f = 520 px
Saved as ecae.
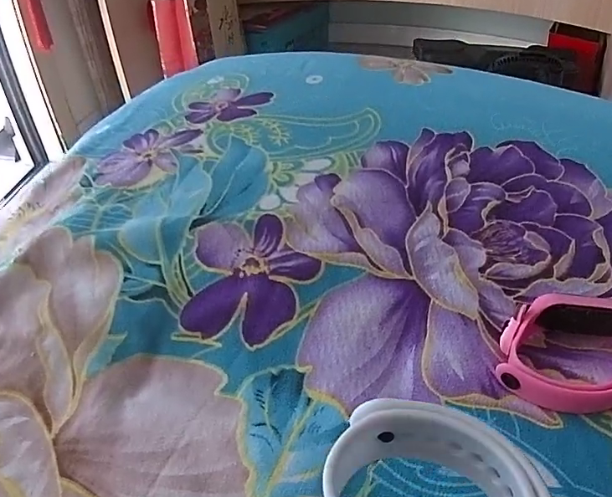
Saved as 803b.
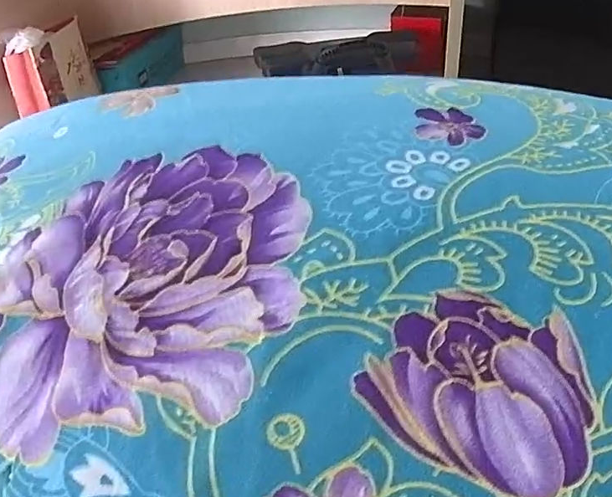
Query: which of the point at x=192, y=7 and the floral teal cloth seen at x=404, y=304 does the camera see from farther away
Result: point at x=192, y=7
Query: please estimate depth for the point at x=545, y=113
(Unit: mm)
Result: 311
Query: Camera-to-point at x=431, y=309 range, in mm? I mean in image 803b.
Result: 210
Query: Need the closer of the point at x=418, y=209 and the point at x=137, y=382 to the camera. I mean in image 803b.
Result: point at x=137, y=382
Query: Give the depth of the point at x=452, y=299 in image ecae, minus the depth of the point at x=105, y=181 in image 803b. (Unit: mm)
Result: -116
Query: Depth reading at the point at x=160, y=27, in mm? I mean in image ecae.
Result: 1238
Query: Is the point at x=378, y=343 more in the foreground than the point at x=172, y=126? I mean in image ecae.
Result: Yes.
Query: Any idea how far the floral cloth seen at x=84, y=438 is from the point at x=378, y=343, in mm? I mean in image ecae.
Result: 128
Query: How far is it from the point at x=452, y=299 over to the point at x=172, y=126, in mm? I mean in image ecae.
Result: 256
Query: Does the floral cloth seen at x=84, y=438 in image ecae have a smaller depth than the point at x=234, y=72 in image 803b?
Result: Yes.
